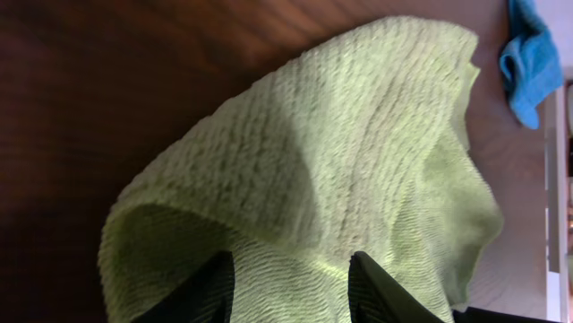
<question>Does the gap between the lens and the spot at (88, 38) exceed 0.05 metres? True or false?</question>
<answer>True.</answer>
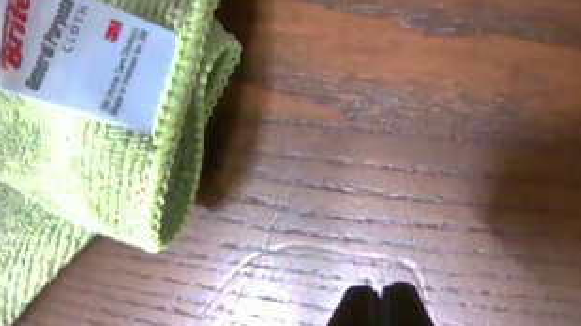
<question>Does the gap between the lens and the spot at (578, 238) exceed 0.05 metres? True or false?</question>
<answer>True.</answer>
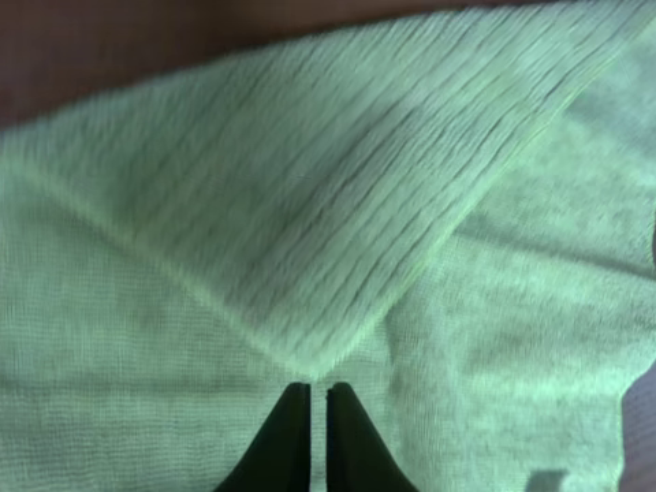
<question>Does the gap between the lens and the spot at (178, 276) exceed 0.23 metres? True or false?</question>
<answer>False.</answer>
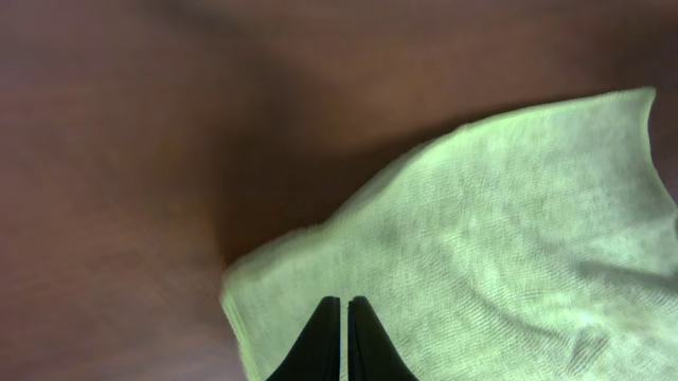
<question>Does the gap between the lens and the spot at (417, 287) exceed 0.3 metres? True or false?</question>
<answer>False.</answer>
